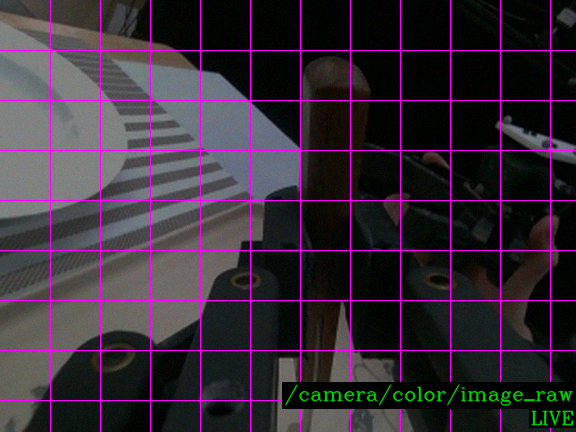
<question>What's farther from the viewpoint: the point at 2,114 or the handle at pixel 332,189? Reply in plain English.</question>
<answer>Comparing the handle at pixel 332,189 and the point at 2,114, the more distant object is the point at 2,114.</answer>
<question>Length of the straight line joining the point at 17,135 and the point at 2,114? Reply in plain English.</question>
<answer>In the real scene, the point at 17,135 and the point at 2,114 are separated by 0.8 in, point to point.</answer>
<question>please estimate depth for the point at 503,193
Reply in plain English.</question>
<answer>The range from the camera to the point at 503,193 is 10.7 in.</answer>
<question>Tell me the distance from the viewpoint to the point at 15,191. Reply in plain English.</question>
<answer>The point at 15,191 appears at a camera distance of 8.0 in.</answer>
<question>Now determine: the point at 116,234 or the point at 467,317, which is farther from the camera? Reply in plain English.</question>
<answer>Comparing how far the point at 116,234 and the point at 467,317 are from the camera, the farther is the point at 116,234.</answer>
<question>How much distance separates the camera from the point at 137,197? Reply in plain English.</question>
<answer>Seen from the camera, the point at 137,197 lies at a depth of 11.8 in.</answer>
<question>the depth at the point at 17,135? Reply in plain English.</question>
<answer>The distance from the camera to the point at 17,135 is 10.3 in.</answer>
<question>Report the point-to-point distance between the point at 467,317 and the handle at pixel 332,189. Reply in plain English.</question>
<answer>In the real scene, the point at 467,317 and the handle at pixel 332,189 are separated by 1.5 in, point to point.</answer>
